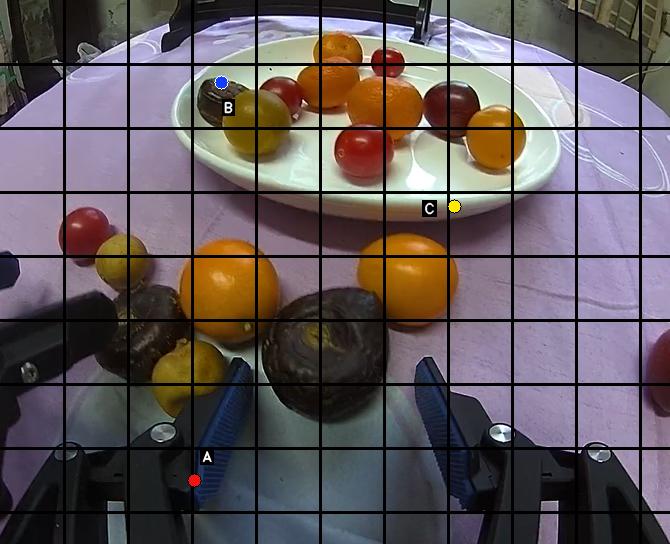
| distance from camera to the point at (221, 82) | 19.7 centimeters |
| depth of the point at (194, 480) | 6.3 centimeters |
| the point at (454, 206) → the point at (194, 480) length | 12.6 centimeters |
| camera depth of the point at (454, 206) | 13.1 centimeters |
